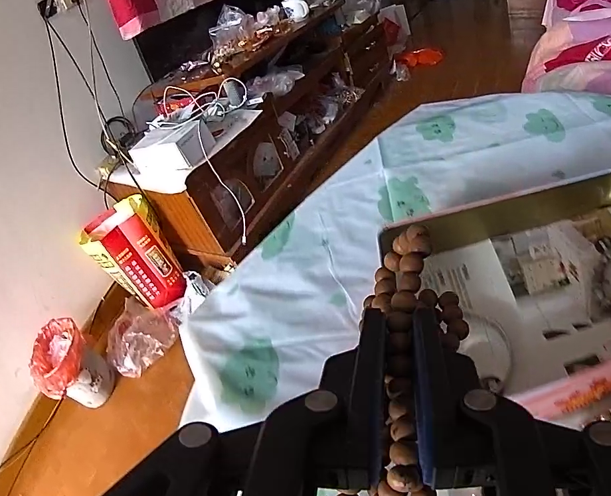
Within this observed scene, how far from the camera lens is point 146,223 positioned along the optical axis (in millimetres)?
1221

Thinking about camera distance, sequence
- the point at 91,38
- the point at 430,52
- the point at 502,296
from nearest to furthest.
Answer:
the point at 502,296, the point at 91,38, the point at 430,52

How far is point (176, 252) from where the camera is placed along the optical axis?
4.605 ft

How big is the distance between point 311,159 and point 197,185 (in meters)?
0.558

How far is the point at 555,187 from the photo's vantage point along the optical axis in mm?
261

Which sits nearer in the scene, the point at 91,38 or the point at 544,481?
the point at 544,481

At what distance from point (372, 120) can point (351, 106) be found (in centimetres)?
14.1

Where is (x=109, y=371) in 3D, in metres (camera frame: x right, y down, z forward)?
(-0.644, 0.397, 1.170)

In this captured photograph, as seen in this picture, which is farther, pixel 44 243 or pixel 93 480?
pixel 44 243

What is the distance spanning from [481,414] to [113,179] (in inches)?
55.38

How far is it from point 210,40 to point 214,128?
485 mm

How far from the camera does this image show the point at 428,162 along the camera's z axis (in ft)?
1.284

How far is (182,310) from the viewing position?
1.274 metres

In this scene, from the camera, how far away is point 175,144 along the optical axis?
1.004 metres

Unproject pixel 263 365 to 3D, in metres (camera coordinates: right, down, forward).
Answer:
(-0.032, 0.083, 0.283)

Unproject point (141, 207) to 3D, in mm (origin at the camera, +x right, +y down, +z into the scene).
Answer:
(-522, -117, 1215)

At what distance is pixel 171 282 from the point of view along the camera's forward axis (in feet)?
4.258

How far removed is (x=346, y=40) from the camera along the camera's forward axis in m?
1.624

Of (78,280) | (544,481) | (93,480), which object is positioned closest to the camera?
(544,481)

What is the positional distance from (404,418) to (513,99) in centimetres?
45.0

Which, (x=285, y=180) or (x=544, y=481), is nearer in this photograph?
(x=544, y=481)

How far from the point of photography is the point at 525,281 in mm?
264

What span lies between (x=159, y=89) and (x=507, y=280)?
136.1 cm
